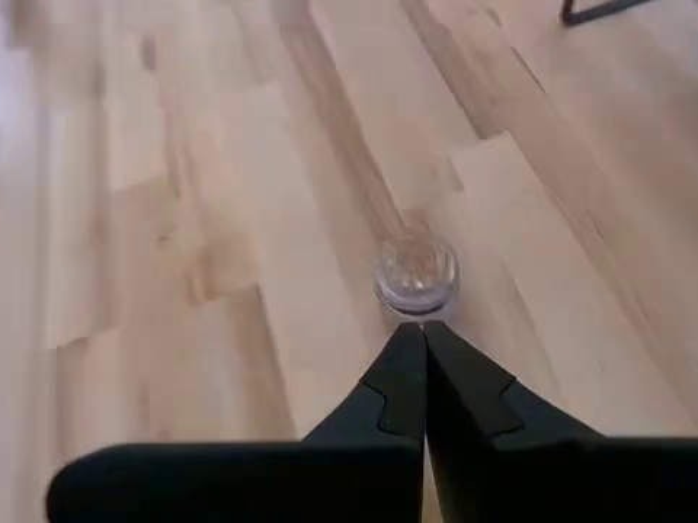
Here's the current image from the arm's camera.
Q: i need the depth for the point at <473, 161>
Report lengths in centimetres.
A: around 30.0cm
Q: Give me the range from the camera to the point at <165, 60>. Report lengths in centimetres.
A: around 40.1cm
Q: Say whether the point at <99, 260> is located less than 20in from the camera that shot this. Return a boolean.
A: true
